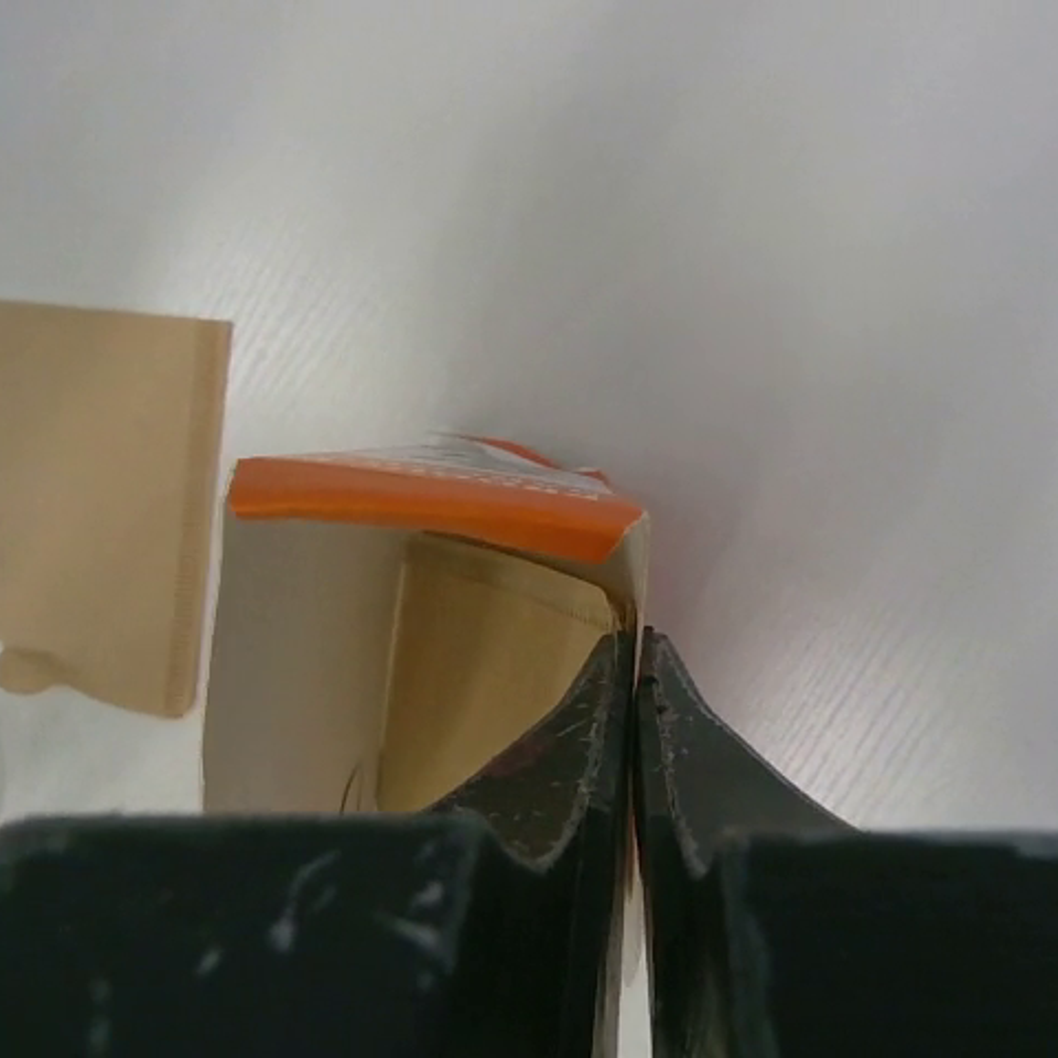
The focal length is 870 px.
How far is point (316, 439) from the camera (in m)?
0.240
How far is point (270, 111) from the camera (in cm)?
23.5
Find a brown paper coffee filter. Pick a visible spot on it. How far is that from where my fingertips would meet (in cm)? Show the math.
Where the fingertips would meet: pixel (637, 653), depth ~ 14.9 cm
Brown paper coffee filter: pixel (89, 413), depth ~ 24.3 cm
Forward = object depth - fingertip depth = 24.3 - 14.9 = 9.4 cm
Right of the fingertips ~ -15.9 cm
Down from the fingertips ~ -5.5 cm
Distance = sqrt(forward**2 + right**2 + down**2) = sqrt(9.4**2 + (-15.9)**2 + (-5.5)**2) = 19.3 cm
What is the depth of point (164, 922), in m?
0.031
